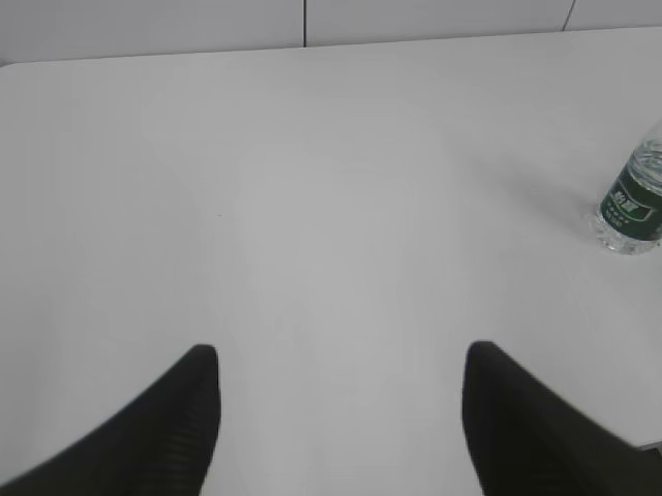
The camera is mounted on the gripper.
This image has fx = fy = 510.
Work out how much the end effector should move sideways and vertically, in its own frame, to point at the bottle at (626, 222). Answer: It's 23.0 centimetres to the right and 6.2 centimetres down in the gripper's frame.
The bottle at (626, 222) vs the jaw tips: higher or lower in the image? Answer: The bottle at (626, 222) is higher in the image.
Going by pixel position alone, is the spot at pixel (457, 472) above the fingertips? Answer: No.
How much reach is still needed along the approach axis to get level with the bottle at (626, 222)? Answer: That'd be 28.7 centimetres.
